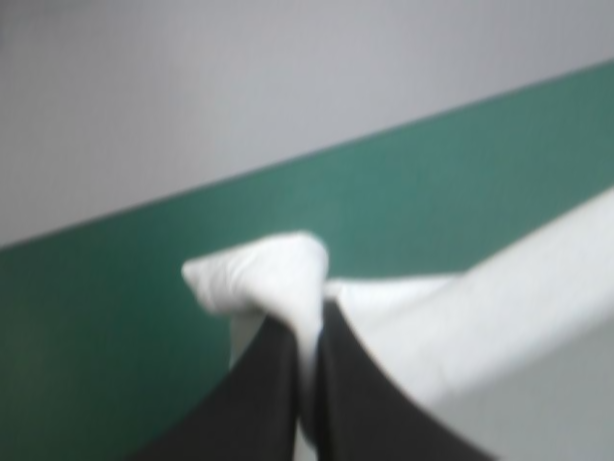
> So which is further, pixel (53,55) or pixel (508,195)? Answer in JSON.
{"value": "pixel (53,55)"}
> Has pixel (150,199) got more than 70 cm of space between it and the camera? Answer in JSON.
{"value": false}
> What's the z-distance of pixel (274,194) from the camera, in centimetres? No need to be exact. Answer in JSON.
{"value_cm": 41}
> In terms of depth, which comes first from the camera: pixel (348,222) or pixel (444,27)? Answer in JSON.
{"value": "pixel (348,222)"}
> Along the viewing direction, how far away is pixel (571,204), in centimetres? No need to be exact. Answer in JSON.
{"value_cm": 39}
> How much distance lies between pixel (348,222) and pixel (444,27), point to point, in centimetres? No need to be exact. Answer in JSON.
{"value_cm": 27}
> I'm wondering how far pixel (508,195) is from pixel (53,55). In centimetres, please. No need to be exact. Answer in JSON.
{"value_cm": 48}
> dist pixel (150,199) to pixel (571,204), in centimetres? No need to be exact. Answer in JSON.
{"value_cm": 35}
